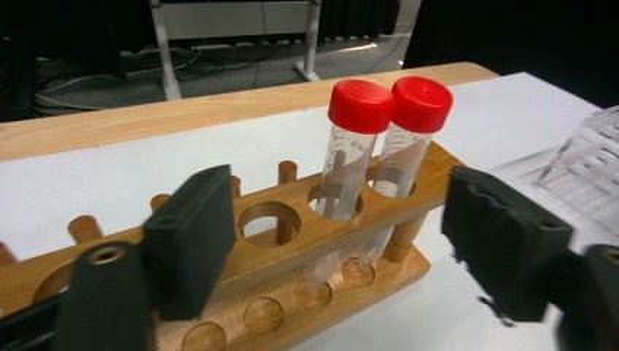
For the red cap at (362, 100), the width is 2.0 cm.
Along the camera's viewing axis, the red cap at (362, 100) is 9.9 cm out.
